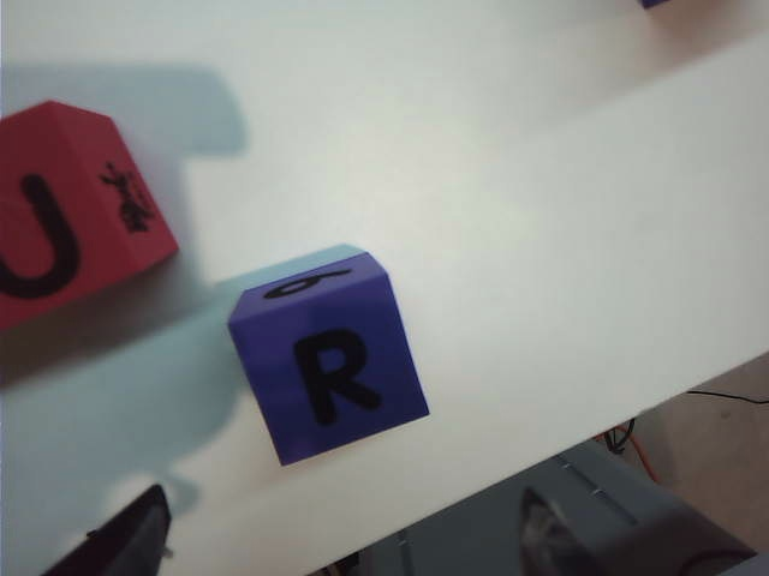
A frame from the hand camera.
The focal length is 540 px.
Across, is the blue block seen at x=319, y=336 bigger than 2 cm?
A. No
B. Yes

B. Yes

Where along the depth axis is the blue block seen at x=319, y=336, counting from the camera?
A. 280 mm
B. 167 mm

B. 167 mm

